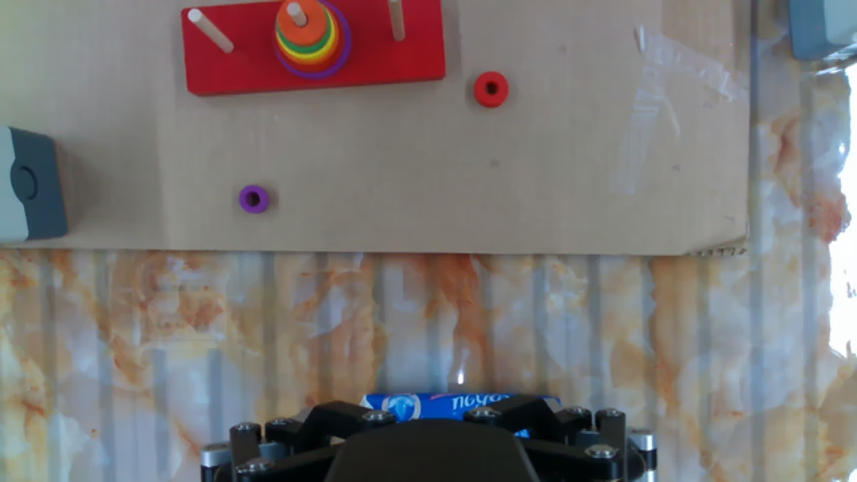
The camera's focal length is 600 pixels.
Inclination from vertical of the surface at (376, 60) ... 89°
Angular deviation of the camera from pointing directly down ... 3°
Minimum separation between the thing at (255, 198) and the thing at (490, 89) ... 162 millimeters
